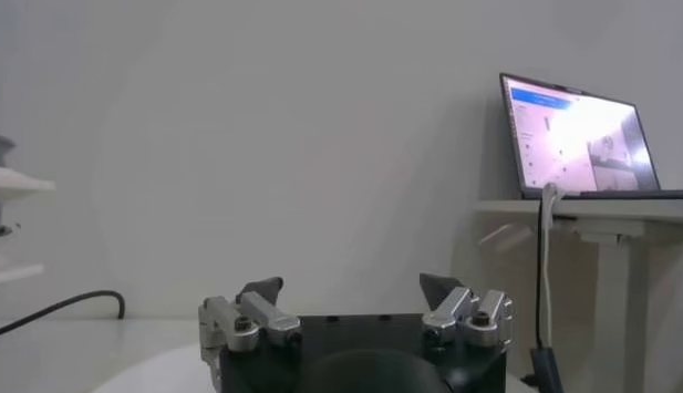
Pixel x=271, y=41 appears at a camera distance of 58.8 cm.
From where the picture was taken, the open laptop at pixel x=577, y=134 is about 69.5 cm away.
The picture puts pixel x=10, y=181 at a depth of 23.1 cm.
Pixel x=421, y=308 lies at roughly 65.7 cm from the camera.
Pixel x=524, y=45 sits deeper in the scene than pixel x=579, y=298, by 13.1 cm.
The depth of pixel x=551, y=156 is 65.3 cm.
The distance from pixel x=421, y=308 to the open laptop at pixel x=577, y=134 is 44.6 cm.
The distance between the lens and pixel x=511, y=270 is 62.7 cm.
